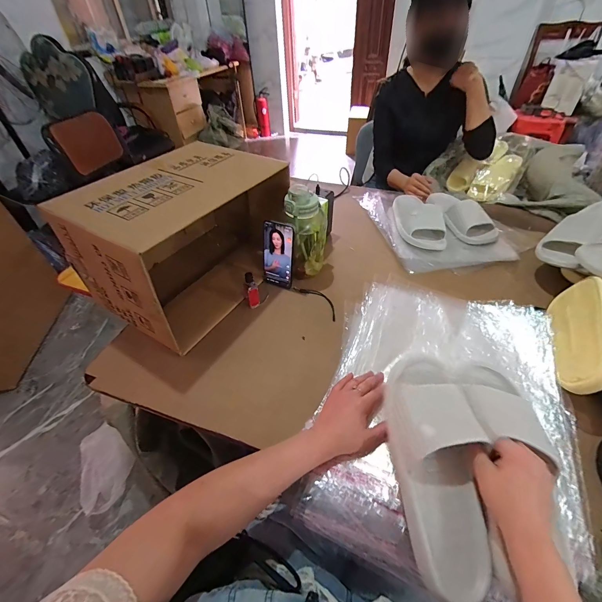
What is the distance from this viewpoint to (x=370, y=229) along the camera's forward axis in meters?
0.885

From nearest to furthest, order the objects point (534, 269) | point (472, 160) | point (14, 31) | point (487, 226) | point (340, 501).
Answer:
point (340, 501) < point (534, 269) < point (487, 226) < point (472, 160) < point (14, 31)

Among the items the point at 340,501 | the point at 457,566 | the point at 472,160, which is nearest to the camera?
the point at 457,566

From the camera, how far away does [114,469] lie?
3.355 feet

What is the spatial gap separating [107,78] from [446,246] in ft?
8.045

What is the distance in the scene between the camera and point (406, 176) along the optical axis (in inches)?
42.51

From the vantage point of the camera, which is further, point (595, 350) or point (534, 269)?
point (534, 269)

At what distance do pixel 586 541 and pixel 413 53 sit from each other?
1.306m

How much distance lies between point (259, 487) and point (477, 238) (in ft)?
2.639

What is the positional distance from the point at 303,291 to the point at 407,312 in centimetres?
24.1

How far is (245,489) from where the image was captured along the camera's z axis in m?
0.387

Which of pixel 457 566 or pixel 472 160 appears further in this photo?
pixel 472 160

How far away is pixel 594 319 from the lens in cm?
51.4

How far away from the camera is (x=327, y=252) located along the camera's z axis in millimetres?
830

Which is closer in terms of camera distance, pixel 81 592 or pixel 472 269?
pixel 81 592

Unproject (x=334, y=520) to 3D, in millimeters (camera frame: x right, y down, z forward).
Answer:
(46, 302, 417)

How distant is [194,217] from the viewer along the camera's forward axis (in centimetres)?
49.1

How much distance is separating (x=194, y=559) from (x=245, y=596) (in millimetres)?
78

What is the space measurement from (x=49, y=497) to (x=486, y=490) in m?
1.369

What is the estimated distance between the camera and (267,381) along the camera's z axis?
60.1 cm

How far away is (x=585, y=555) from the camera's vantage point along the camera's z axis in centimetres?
36.3

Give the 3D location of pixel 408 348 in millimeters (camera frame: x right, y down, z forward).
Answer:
(205, 91, 577)

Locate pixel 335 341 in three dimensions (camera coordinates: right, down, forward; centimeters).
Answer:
(7.4, 8.8, 65.3)
